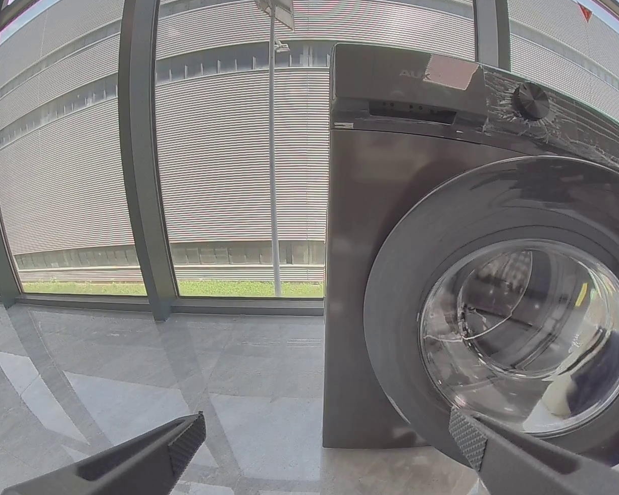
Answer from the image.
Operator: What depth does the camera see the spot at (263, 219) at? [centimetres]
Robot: Roughly 116.0 cm.
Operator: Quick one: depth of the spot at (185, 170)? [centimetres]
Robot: Roughly 110.5 cm.
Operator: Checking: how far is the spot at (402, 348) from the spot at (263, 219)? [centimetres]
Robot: Roughly 89.2 cm.
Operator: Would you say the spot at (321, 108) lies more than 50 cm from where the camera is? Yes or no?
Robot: Yes.
